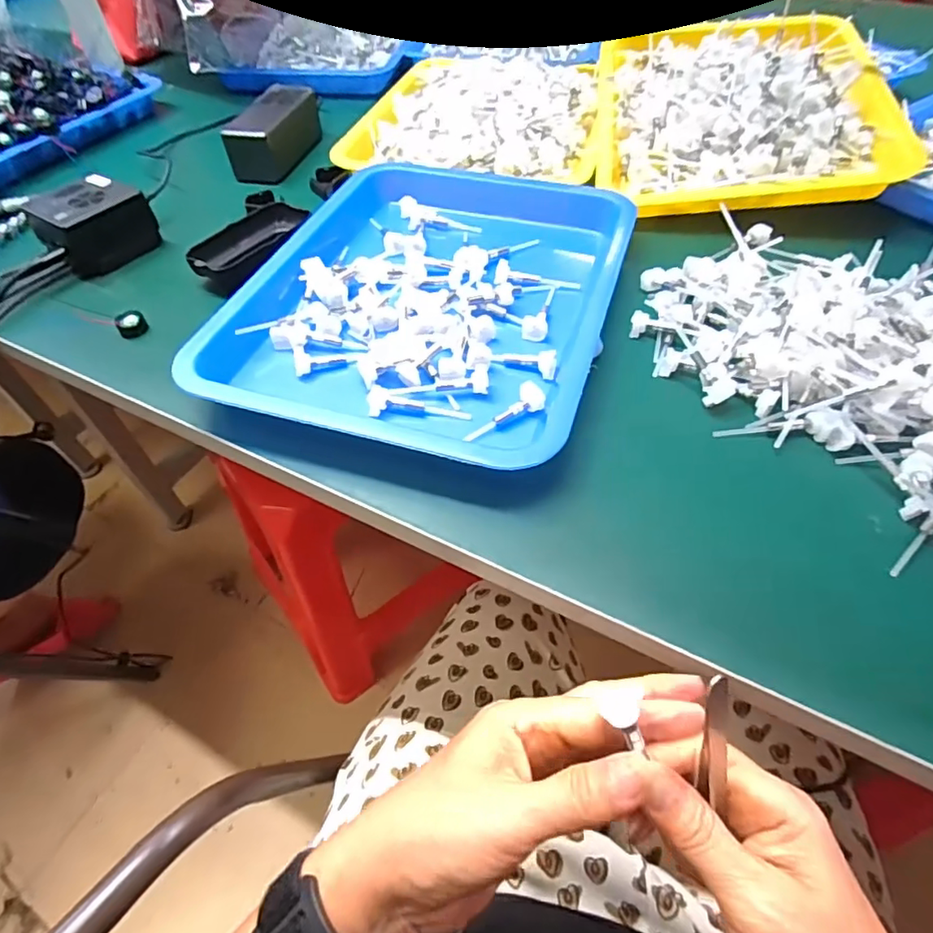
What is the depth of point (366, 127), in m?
0.593
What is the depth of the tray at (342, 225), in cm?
43.9
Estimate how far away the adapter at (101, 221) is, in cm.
48.6
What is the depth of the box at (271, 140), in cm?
59.9
